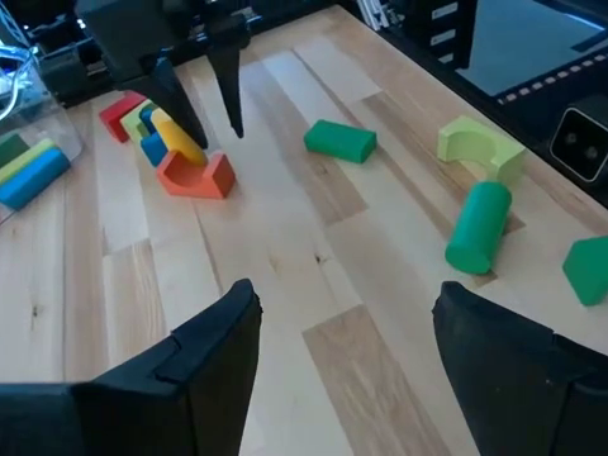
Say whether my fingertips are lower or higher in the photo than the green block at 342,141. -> Lower
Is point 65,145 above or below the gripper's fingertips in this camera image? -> Above
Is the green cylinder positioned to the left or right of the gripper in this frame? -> right
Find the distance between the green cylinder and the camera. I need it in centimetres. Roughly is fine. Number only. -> 26
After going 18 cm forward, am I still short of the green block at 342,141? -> Yes
